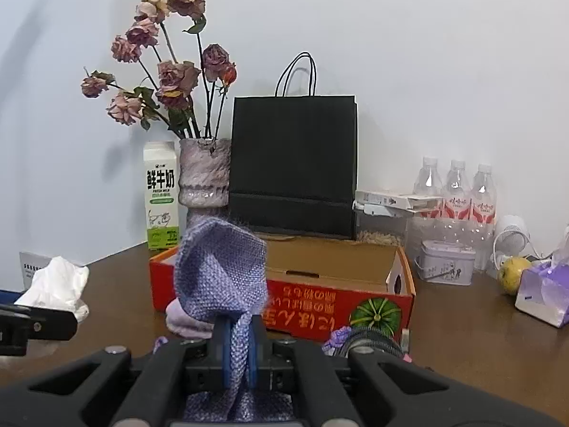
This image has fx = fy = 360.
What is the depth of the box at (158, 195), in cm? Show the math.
True span: about 7.1 cm
Endpoints: (144, 196), (177, 195)
Apparent span = sqrt((177 - 144)^2 + (196 - 195)^2) = 33 px
Distance = focal length * true span / apparent span = 360 * 7.1 / 33 = 77.5 cm
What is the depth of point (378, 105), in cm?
67.4
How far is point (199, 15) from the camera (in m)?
0.52
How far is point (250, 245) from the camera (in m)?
0.16
